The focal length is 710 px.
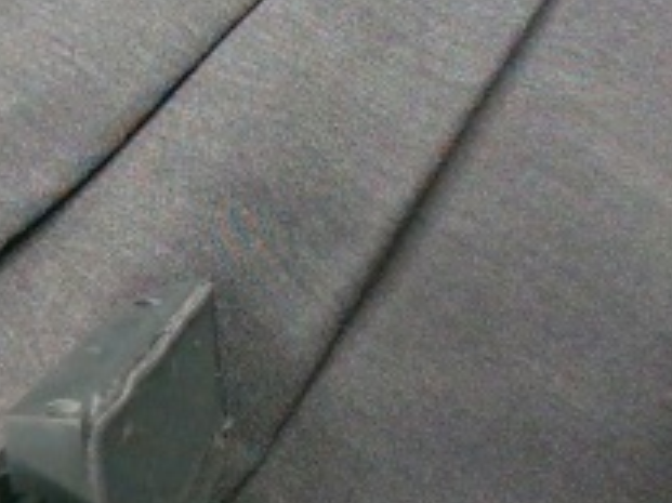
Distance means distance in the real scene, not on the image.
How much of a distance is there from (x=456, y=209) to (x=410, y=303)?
19mm

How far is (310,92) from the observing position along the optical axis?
132mm

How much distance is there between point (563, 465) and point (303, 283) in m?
0.047

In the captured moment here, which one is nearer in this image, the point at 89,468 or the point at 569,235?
the point at 89,468

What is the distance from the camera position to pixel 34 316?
0.103 meters

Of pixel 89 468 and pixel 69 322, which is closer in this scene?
pixel 89 468

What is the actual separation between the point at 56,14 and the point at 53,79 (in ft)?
0.065

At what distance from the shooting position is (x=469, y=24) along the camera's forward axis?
13.8 centimetres

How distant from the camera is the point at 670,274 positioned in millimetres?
106

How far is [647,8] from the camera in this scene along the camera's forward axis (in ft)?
0.452

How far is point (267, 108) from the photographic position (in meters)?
0.130

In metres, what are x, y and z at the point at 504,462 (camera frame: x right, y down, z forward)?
(0.024, 0.029, 0.095)

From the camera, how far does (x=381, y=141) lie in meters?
0.125

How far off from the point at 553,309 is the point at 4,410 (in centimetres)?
7.8

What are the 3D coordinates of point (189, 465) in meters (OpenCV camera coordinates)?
(-0.016, 0.024, 0.080)

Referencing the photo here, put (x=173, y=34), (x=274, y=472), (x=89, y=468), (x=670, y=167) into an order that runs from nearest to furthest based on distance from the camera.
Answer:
1. (x=89, y=468)
2. (x=274, y=472)
3. (x=670, y=167)
4. (x=173, y=34)

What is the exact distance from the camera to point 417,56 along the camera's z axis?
135mm

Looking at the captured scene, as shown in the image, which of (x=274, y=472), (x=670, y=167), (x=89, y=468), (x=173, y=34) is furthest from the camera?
(x=173, y=34)

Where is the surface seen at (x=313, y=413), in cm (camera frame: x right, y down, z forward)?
(-0.3, 2.4, 10.2)

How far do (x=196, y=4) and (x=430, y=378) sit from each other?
0.093m

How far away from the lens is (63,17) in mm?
151

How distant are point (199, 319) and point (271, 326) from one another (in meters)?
0.021
